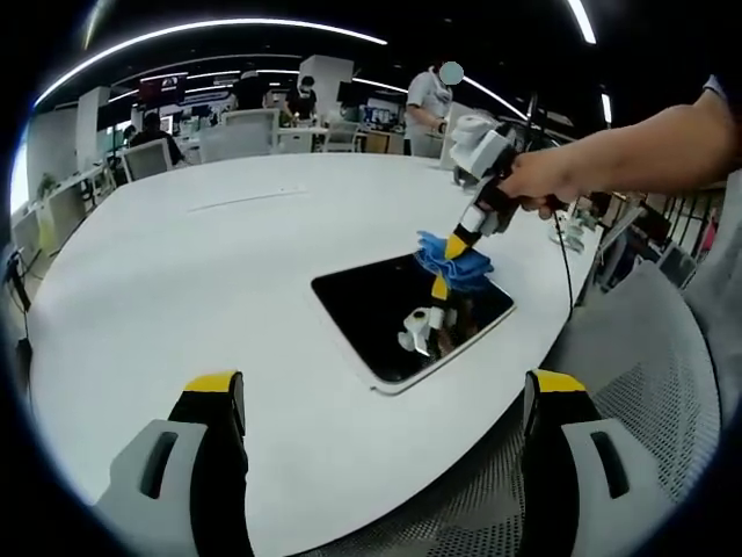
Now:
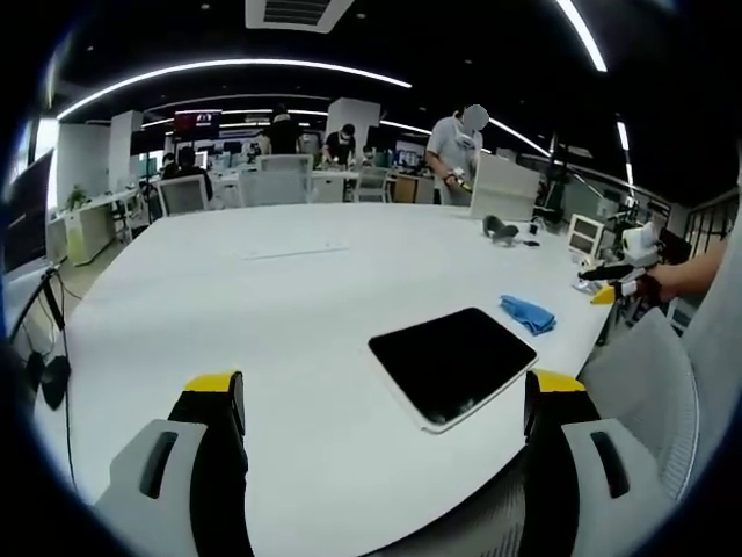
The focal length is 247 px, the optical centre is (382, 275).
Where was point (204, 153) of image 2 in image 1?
[170, 118]
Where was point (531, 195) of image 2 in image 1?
hidden
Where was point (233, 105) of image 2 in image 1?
[201, 68]
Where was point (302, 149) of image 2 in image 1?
[269, 105]
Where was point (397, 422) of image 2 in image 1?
[340, 381]
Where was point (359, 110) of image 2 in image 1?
[332, 67]
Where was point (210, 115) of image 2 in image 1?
[176, 79]
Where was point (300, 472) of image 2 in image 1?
hidden
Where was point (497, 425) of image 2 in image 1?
[467, 388]
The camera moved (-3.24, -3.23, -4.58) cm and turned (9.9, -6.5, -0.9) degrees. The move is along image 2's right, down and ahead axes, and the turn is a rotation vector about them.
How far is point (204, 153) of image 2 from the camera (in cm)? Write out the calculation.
In image 1: (170, 118)
Lens distortion: too large to triangulate
Depth ≈ 206.5 cm
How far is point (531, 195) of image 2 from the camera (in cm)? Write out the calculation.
In image 1: hidden, so can't triangulate
Depth ≈ 147.4 cm
